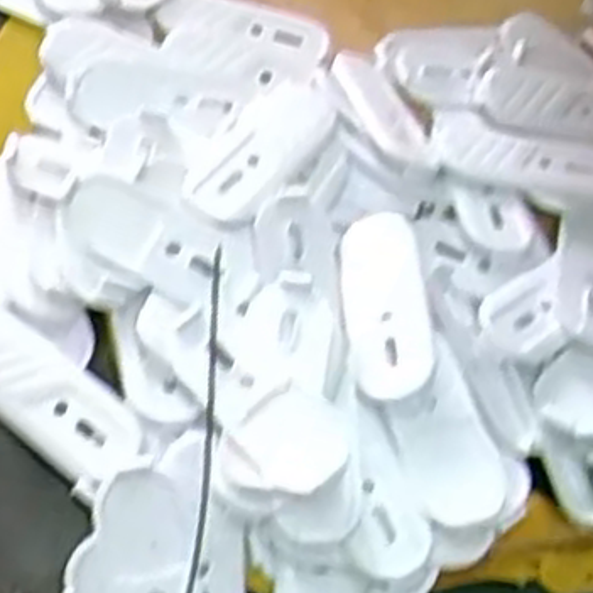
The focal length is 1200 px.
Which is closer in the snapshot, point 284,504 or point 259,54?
point 284,504

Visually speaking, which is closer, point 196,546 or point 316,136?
point 196,546

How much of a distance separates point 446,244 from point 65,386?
0.100 meters

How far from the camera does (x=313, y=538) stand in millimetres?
254

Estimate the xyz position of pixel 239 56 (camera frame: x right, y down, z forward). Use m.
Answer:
(-0.016, -0.065, 0.323)

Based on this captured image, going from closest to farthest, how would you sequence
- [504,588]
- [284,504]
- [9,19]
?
[284,504]
[504,588]
[9,19]

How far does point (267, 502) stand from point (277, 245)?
0.203 ft

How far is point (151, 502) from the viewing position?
253 millimetres

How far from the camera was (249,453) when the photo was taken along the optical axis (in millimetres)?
256

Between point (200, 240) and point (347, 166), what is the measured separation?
0.046 metres

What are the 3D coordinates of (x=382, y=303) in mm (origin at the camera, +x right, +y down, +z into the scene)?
(20, 1, 278)

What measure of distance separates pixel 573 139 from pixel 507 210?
2.8 centimetres

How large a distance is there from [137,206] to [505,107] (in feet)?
0.345

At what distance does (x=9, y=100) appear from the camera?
12.10 inches

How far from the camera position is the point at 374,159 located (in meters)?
0.301

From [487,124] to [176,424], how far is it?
118 millimetres

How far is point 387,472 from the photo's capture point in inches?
10.34

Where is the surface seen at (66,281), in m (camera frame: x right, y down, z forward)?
(-0.053, -0.004, 0.275)

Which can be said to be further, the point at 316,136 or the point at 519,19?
the point at 519,19

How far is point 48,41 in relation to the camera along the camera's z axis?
31.3 cm

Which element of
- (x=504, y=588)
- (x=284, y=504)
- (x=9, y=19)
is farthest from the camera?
(x=9, y=19)

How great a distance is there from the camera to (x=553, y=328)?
289mm

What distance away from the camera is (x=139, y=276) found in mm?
275
